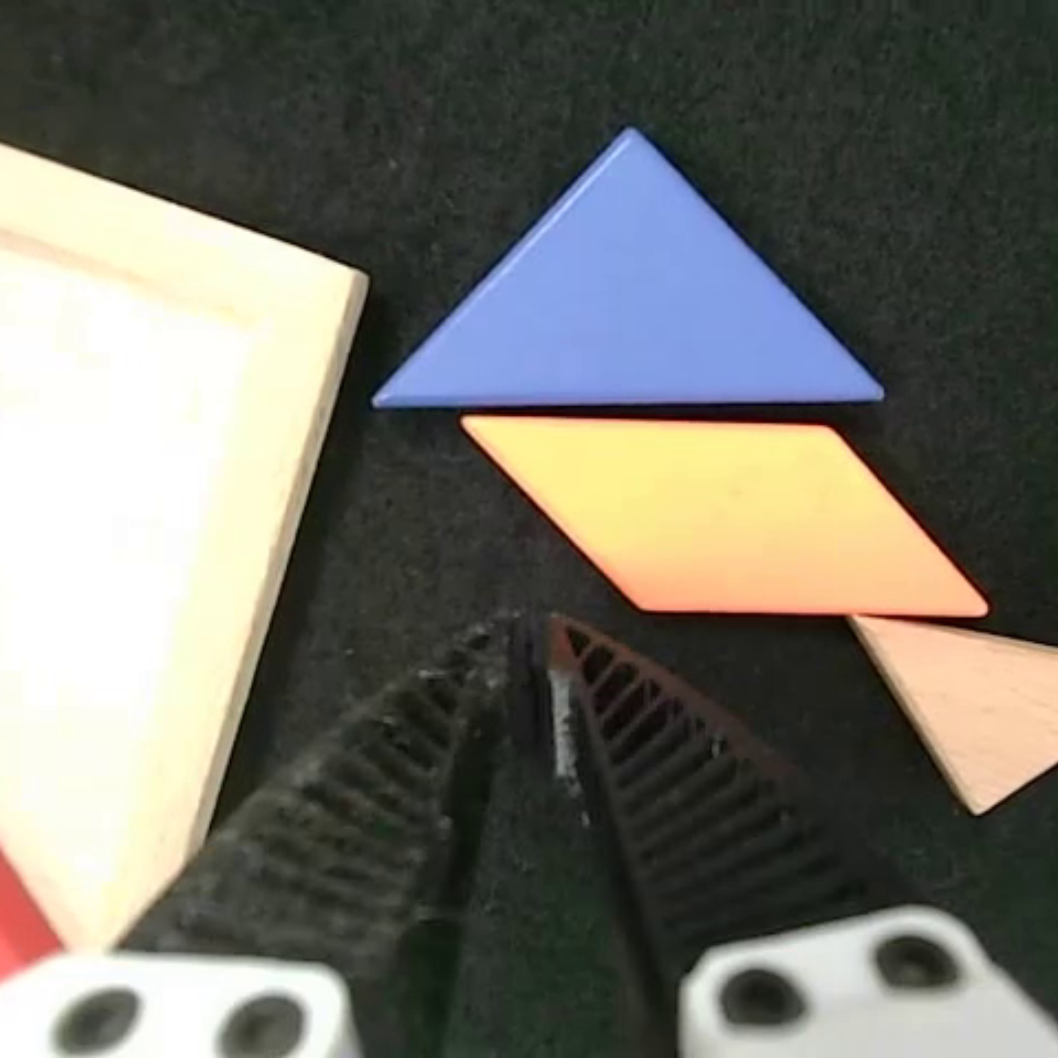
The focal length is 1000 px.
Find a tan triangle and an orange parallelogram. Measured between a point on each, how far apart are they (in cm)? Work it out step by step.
Tan triangle: at (1008, 702), depth ≈ 14.2 cm
Orange parallelogram: at (721, 514), depth ≈ 13.4 cm
Offset across the image ≈ 4.9 cm
Depth offset = 14.2 − 13.4 = 0.8 cm
Straight-line distance = √(offset across the image² + depth offset²) = √(4.9² + 0.8²) = 5.0 cm
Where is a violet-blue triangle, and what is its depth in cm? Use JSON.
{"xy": [633, 298], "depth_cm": 13.0}
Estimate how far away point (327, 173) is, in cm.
13.3
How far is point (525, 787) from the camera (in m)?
0.148
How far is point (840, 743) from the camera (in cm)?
14.9
